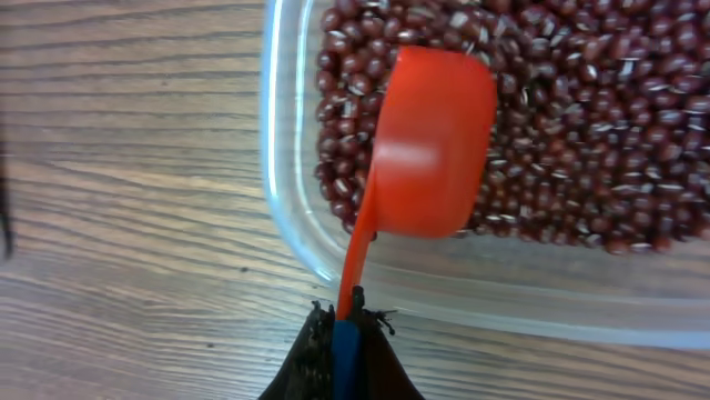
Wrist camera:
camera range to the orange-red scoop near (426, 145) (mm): 95
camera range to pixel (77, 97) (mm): 185
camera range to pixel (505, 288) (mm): 170
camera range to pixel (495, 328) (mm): 174
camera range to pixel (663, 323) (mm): 162
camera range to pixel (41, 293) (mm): 210
